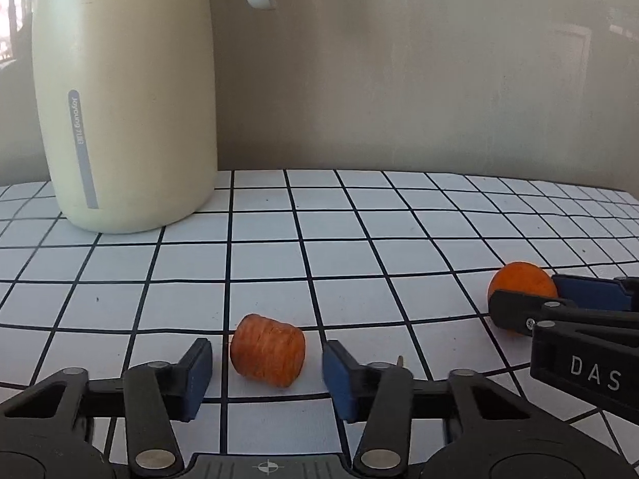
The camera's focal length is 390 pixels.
Question: If a wiper moved rightward across the whole photo, which would it pass later, the ridged reddish-brown fruit at (x=267, y=349) or the small orange fruit at (x=524, y=278)?
Answer: The small orange fruit.

Question: In a per-half count of items, which half's total, right or left, does the small orange fruit at (x=524, y=278) add to?
Answer: Right.

